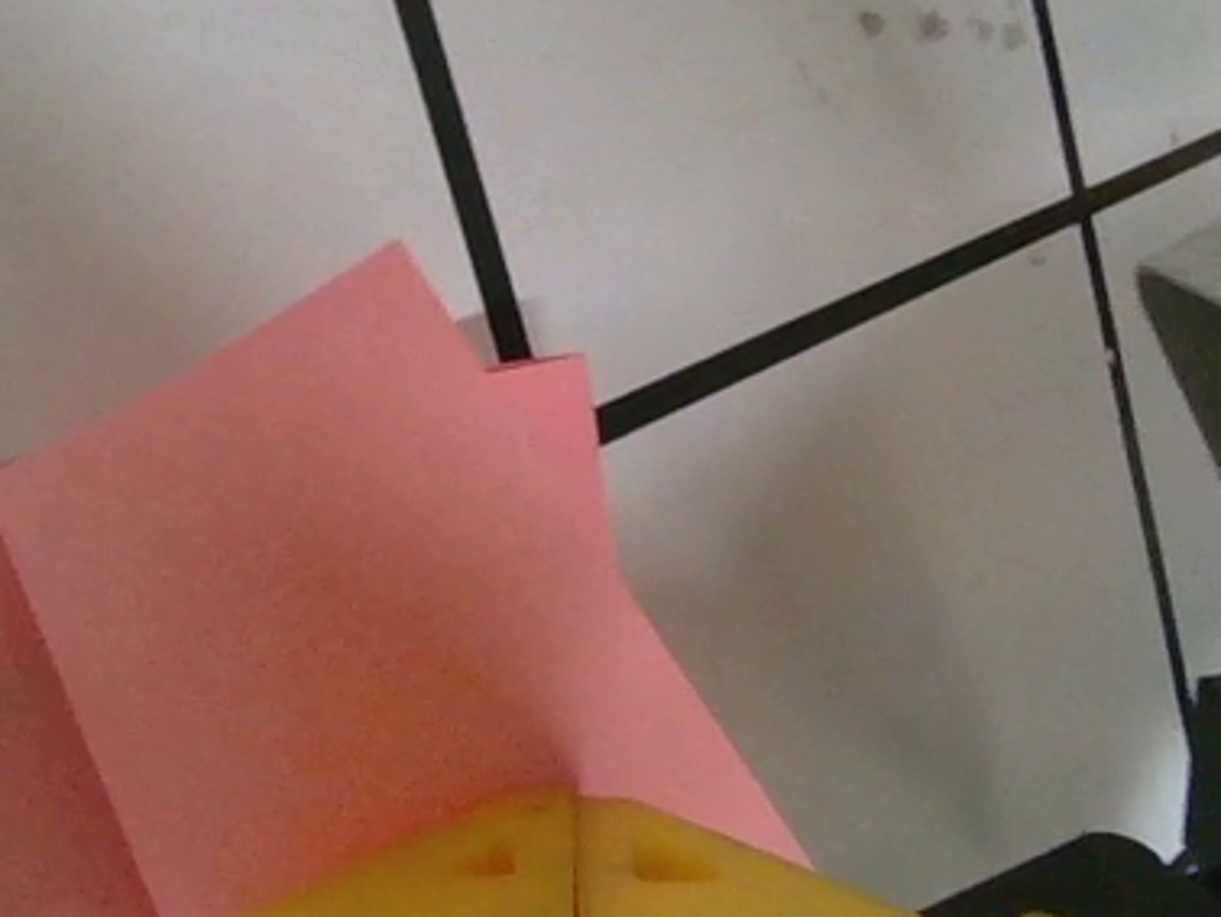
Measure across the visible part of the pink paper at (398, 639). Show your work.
True span ≈ 4.1 cm
Edge pixels: (102, 774), (609, 544)
Span in pixels = √((609 − 102)² + (774 − 544)²) = 557 px
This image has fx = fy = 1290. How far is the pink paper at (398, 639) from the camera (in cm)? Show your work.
Distance from the camera = focal length × true span ÷ span in pixels = 1290 × 4.1 ÷ 557 = 9.5 cm
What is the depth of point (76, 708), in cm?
9.4
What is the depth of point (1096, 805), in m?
0.18
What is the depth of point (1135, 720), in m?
0.19
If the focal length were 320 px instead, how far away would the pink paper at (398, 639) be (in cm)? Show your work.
Distance from the camera = focal length × true span ÷ span in pixels = 320 × 4.1 ÷ 557 = 2.4 cm
